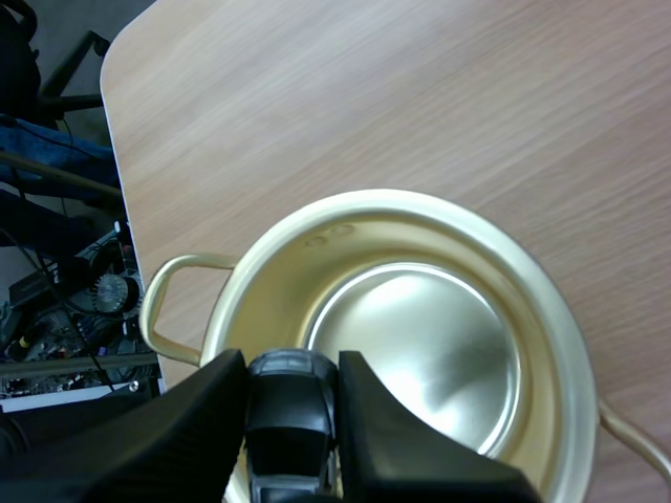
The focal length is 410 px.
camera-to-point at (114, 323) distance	103 cm.
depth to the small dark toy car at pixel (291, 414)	10 cm.
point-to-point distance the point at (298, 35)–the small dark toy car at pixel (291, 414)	28 cm.
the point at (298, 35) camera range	30 cm.
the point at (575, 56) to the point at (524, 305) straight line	15 cm.
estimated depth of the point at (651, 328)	19 cm.
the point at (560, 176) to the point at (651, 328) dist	8 cm.
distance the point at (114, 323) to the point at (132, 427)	111 cm.
